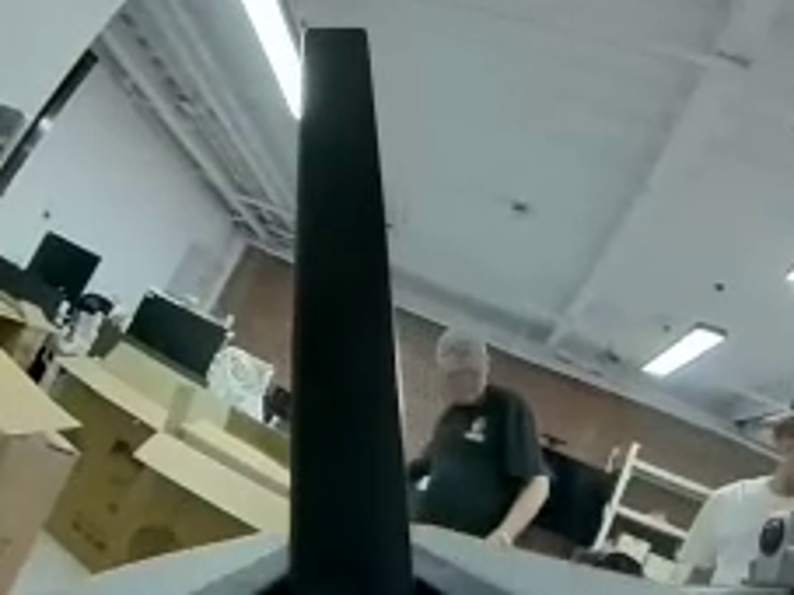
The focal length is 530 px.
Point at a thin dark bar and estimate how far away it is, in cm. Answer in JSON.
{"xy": [337, 404], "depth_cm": 8.1}
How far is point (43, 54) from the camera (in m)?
0.819
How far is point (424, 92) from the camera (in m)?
2.788
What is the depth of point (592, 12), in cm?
183.4
